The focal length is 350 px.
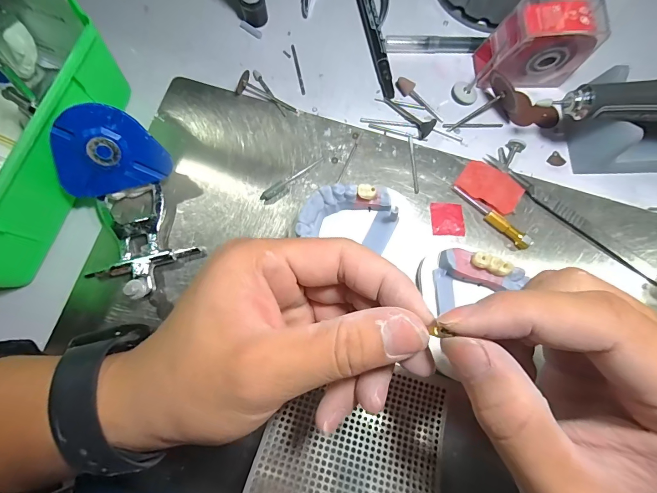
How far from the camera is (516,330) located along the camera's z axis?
0.360 feet

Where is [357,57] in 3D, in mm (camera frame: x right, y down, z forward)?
(23, -145, 267)

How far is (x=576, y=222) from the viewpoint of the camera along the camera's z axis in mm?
237

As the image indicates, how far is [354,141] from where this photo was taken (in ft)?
0.821

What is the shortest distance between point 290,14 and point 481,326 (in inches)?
10.84

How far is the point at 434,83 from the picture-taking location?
262 millimetres

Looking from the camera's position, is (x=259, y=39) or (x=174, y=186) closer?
(x=174, y=186)

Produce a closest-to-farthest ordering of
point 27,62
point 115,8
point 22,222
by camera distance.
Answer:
point 22,222 → point 27,62 → point 115,8

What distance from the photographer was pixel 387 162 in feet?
0.810

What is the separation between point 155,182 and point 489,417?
0.739 feet

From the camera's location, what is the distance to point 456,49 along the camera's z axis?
26.5 centimetres

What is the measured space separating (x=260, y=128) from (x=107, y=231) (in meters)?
0.128

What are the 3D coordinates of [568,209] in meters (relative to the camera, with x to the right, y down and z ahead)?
(0.165, -0.026, 0.239)

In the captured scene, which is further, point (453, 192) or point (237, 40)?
point (237, 40)

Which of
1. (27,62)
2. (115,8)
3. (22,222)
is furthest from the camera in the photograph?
(115,8)

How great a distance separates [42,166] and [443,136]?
0.256m

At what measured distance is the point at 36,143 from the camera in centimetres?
18.8

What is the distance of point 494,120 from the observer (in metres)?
0.256

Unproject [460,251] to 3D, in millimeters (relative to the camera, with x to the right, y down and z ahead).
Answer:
(79, 3, 209)

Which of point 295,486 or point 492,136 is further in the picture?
point 492,136

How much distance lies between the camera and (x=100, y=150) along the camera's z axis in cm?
20.3

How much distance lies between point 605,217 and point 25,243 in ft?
1.246

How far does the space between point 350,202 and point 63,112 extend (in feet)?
0.554
